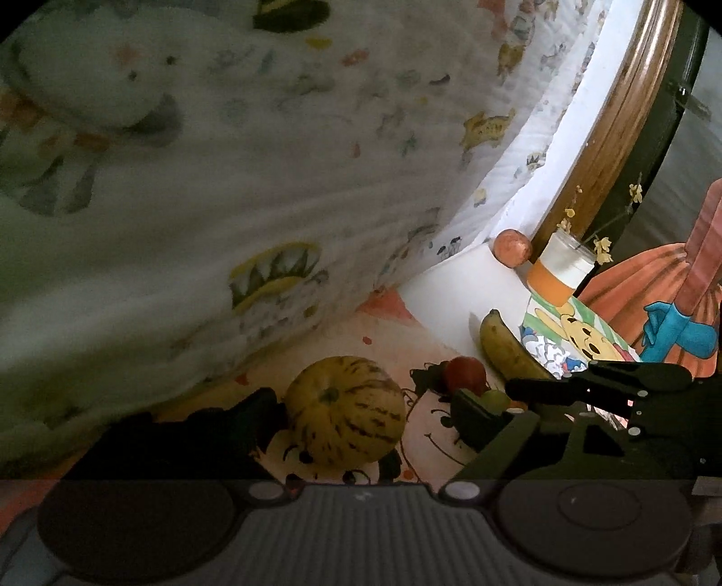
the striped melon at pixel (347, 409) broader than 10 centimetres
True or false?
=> False
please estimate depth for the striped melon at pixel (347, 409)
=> About 12.8 centimetres.
